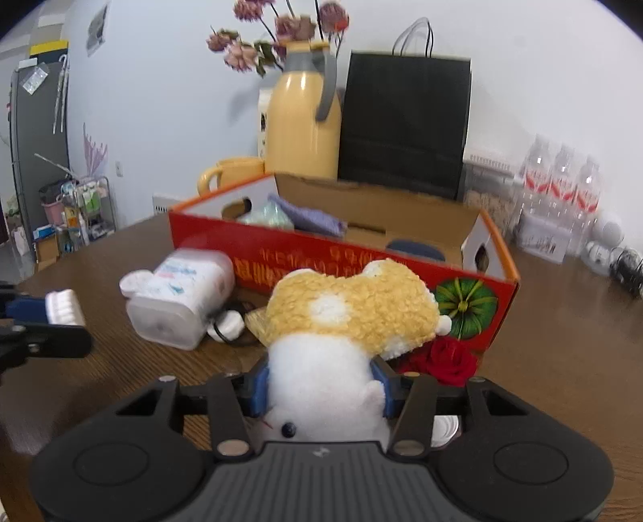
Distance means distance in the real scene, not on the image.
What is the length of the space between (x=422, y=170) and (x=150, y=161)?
3.840ft

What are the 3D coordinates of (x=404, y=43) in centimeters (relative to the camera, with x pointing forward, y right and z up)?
(47.7, 18.2, 54.7)

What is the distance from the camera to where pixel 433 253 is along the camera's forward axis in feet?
1.031

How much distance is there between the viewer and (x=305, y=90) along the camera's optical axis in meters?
0.422

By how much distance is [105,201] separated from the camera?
55.27 inches

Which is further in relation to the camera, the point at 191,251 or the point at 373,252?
the point at 191,251

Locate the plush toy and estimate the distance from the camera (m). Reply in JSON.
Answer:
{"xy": [346, 317], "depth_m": 0.130}

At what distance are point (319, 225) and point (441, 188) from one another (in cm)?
31.5

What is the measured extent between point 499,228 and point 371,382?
496mm

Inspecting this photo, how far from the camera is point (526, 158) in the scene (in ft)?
1.564

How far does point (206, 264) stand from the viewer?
9.17 inches

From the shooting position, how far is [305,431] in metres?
0.093

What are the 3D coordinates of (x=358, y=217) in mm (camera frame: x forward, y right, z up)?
(438, 53, 108)

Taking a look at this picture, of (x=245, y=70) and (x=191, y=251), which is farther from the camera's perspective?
(x=245, y=70)

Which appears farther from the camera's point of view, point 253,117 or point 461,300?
point 253,117

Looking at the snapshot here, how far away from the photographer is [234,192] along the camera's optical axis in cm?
36.7

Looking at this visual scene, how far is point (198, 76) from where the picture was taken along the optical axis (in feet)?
2.542

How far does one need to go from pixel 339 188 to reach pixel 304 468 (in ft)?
1.377
